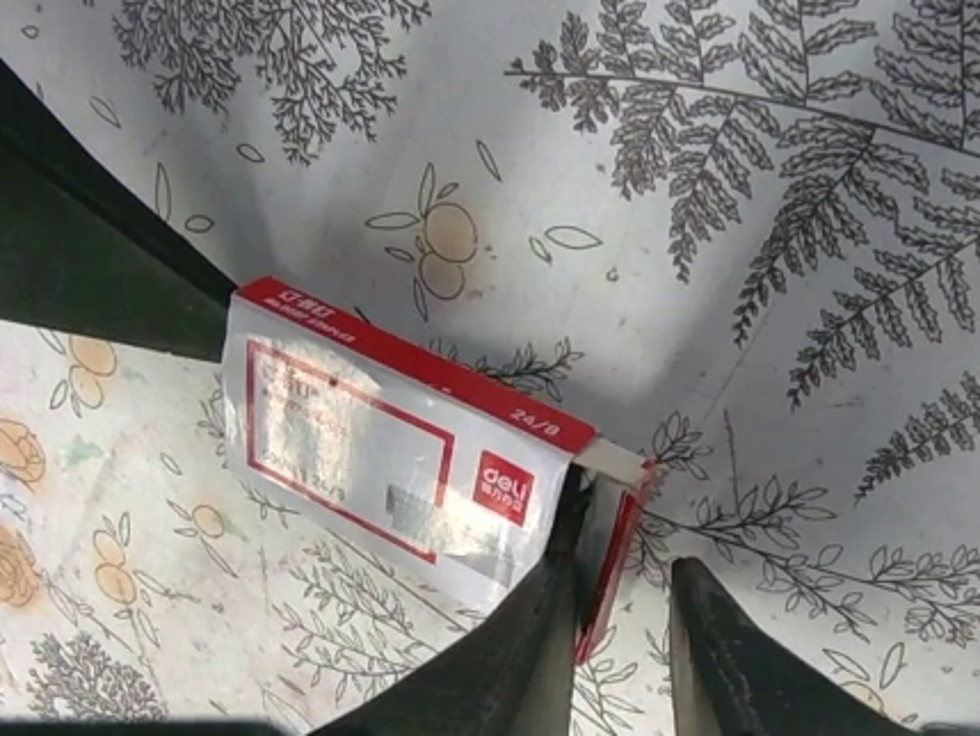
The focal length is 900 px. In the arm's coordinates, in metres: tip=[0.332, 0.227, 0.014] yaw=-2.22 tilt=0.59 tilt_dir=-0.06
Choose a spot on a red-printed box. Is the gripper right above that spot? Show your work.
Red-printed box: pixel (426, 460)
Going straight down, the gripper lands at: (620, 576)
Gap right in the picture ≈ -0.030 m
Gap up in the picture ≈ 0.020 m
Picture right, in the arm's axes = (cos(yaw), sin(yaw)) = (cos(-2.22), sin(-2.22)) = (-0.605, -0.797)
Picture up, in the arm's axes = (-sin(yaw), cos(yaw)) = (0.797, -0.605)
Move = gap right * picture right + gap up * picture up = -0.030 * (-0.605, -0.797) + 0.020 * (0.797, -0.605) = (0.034, 0.012) m
New position = tip + move = (0.332, 0.227) + (0.034, 0.012) = (0.366, 0.239) m
Length of the move = sqrt(0.034^2 + 0.012^2) = 0.036 m
Lined up (within 0.02 m)? 0.036 >= 0.02, so no
